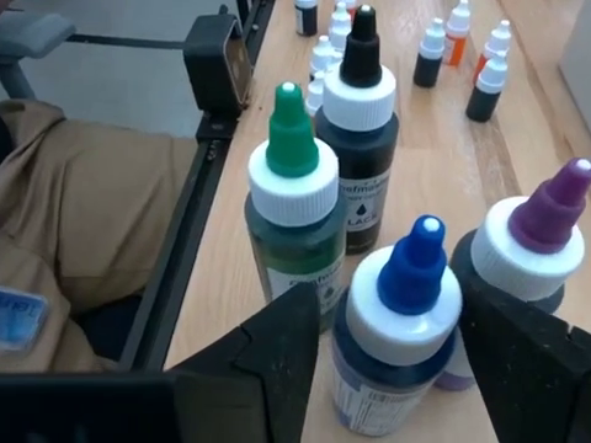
| end effector lateral offset to the dark food coloring bottle at (296, 217) | 2.7 centimeters to the left |
| side offset from the gripper to the purple-capped bottle at (517, 257) | 3.1 centimeters to the right |
| tool-frame planar gripper move to the green-capped at (291, 154) | 2.7 centimeters to the left, then 3.5 centimeters up |
| the purple-capped bottle at (517, 257) depth estimate | 10.2 centimeters |
| the blue-tipped bottle at (400, 305) from gripper fingertips | 1.9 centimeters |
